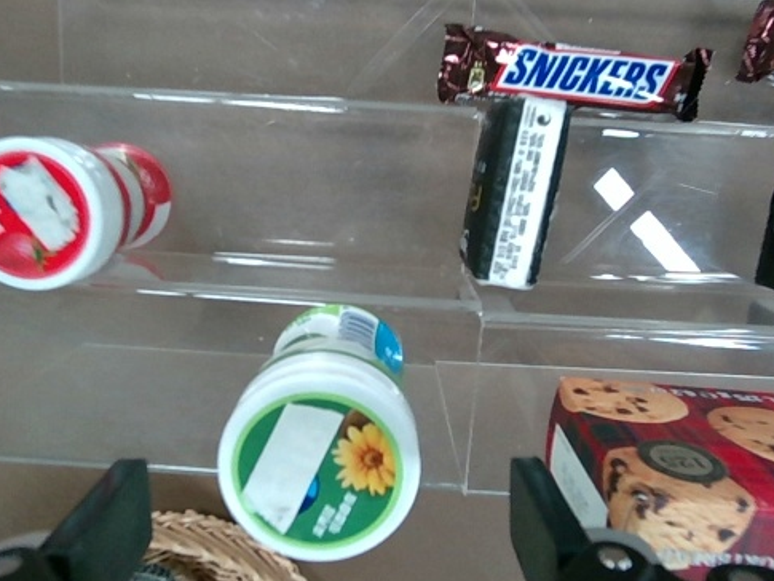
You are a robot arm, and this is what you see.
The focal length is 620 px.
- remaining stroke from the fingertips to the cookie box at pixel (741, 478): 2 cm
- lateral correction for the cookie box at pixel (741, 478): Right
